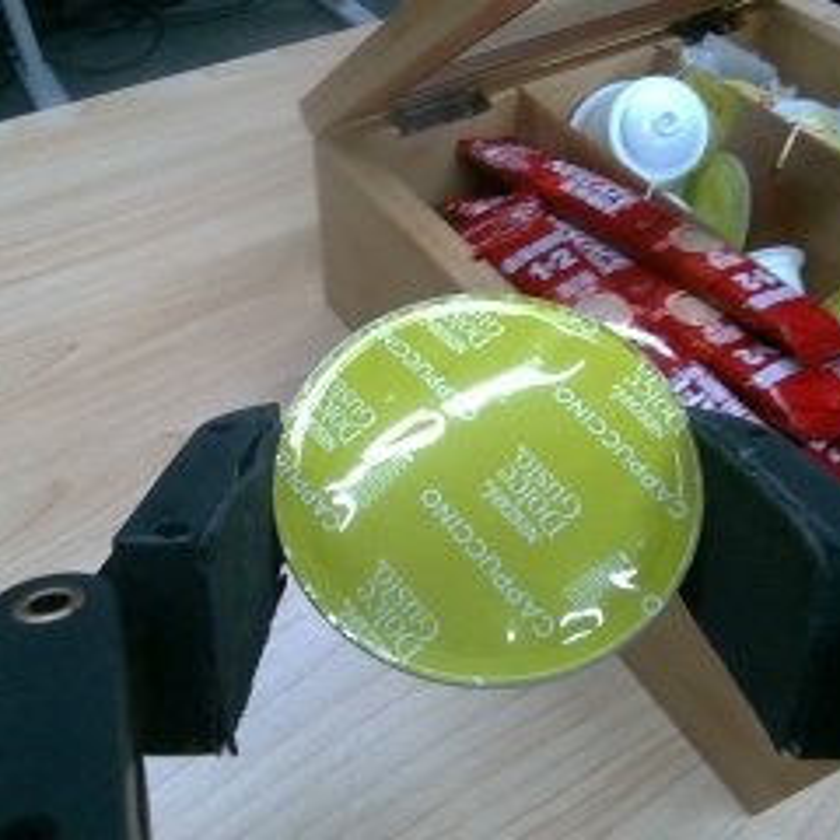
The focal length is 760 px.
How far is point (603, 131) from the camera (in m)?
0.273
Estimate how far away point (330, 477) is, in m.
0.085
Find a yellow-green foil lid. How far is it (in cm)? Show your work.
Location: (488, 484)
Opposite edges: (274, 490), (701, 490)
Size in the image = 701 - 274 = 427 px
Actual size ≈ 4.7 cm
Depth = focal length · actual size / size in the image = 760 · 4.7 / 427 = 8.4 cm
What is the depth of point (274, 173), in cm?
36.6
